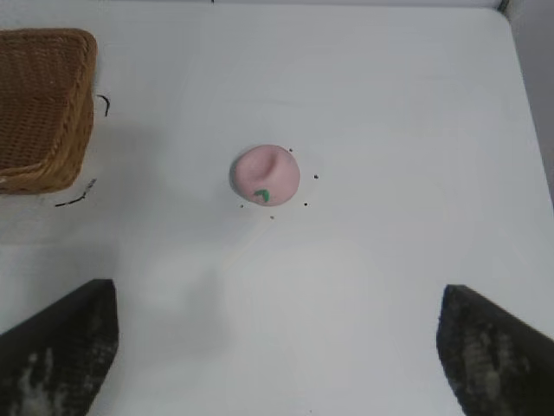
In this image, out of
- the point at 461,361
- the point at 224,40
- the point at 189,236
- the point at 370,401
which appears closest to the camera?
the point at 461,361

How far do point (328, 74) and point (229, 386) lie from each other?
1.184ft

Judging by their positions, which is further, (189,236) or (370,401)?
(189,236)

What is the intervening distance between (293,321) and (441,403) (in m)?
0.139

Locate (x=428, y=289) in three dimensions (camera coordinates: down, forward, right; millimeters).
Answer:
(84, 412, 137)

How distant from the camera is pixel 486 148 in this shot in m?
0.480

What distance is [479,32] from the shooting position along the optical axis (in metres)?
0.560

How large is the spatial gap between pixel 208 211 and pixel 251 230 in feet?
0.162

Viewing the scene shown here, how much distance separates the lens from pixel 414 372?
382 millimetres

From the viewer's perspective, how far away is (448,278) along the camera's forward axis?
1.368ft

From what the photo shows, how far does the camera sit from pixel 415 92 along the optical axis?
1.700 feet

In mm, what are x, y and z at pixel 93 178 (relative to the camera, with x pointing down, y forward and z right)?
(-22, 474, -198)

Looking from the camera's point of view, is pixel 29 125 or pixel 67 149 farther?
pixel 29 125

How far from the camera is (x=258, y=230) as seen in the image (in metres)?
0.442

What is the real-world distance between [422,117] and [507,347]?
0.442 meters

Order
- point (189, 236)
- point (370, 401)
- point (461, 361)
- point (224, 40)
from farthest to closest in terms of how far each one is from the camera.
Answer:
point (224, 40) → point (189, 236) → point (370, 401) → point (461, 361)

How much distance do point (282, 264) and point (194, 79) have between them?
0.257m

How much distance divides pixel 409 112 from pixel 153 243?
12.30 inches

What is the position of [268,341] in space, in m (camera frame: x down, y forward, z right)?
(0.127, 0.395, -0.010)

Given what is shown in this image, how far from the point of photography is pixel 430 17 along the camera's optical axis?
575mm

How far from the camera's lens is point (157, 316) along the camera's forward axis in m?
0.407

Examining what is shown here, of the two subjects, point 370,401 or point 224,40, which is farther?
point 224,40

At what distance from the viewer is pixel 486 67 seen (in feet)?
1.748
